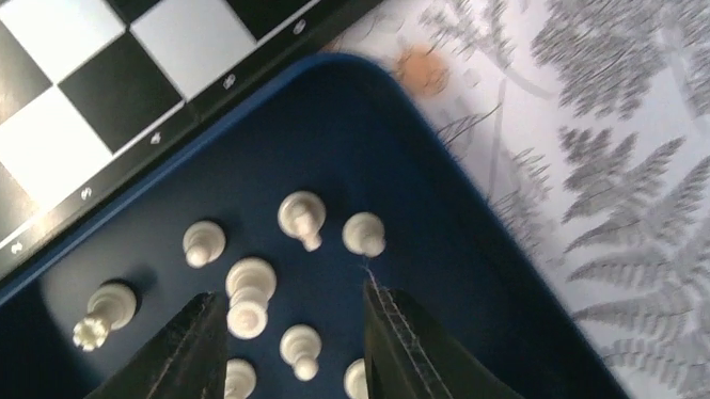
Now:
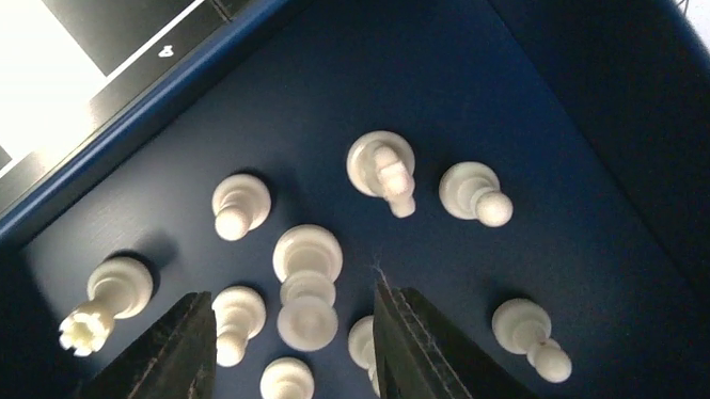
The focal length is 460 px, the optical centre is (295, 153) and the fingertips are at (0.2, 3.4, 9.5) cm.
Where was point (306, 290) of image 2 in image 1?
[247, 298]
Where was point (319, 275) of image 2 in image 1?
[259, 292]
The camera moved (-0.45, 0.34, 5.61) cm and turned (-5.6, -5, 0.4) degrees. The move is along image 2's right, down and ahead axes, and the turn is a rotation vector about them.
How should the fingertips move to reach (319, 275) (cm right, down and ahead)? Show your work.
In image 1: (259, 292)
Lens distortion: small
Without the rotation = (259, 292) rotated by (5.6, 5, -0.4) degrees = (300, 244)
Shift in y = 244 - 275 = -31 px
Pixels from centre = 244 - 153 = 91 px
Depth = (focal length * move down - pixels from centre * move ahead) / shift = (460 * 0.34 - 91 * 5.61) / (-31) = (156.4 - 510.51) / (-31) = -354.11 / (-31) = 11.4 cm
Right of the camera = (x - centre x) * depth / focal length = (319 - 295) * 11.4 / 460 = 0.6 cm
Down from the camera = (y - centre y) * depth / focal length = (275 - 153) * 11.4 / 460 = 3.0 cm
Offset = (right, down, depth) - fingertips = (0.6, 3.0, 11.4) - (0.2, 3.4, 9.5) = (0.4, -0.4, 1.9) cm
Between the fingers? no
